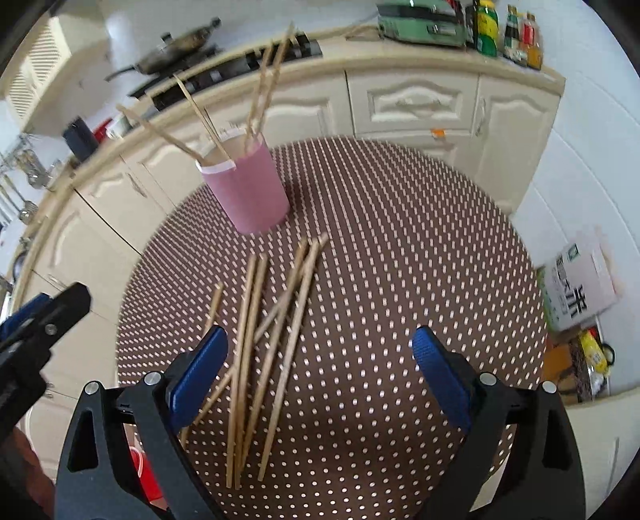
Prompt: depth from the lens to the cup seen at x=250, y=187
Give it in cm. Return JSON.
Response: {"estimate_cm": 25}

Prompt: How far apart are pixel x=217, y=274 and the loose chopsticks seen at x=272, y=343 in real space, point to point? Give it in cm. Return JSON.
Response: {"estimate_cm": 12}

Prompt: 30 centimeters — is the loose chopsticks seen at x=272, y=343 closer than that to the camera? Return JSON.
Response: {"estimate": true}

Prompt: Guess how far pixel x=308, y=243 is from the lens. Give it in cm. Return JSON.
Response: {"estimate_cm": 28}

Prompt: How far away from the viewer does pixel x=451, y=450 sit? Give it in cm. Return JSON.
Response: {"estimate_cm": 14}

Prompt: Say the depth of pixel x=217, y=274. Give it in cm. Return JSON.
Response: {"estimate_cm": 28}

